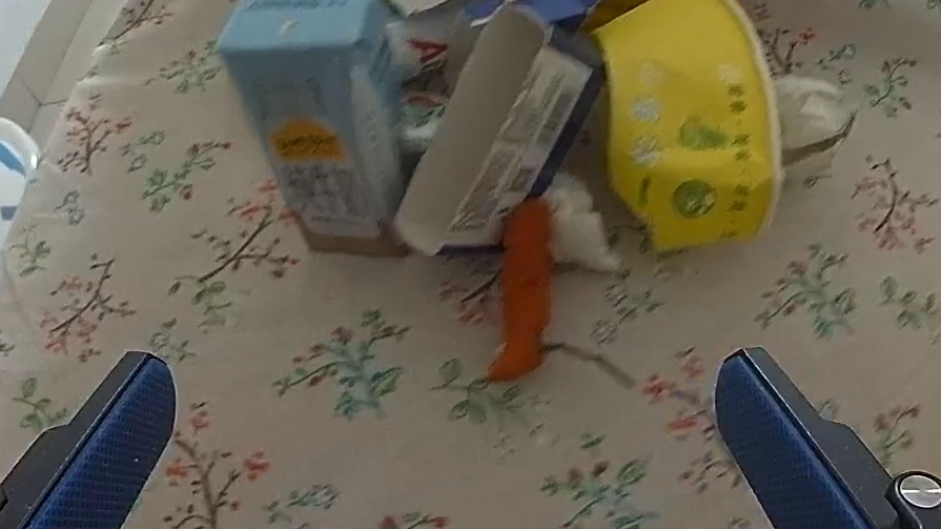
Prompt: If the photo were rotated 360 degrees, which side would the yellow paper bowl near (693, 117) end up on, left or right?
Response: right

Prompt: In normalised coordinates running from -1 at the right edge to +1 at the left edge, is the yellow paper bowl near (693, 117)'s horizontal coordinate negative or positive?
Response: negative

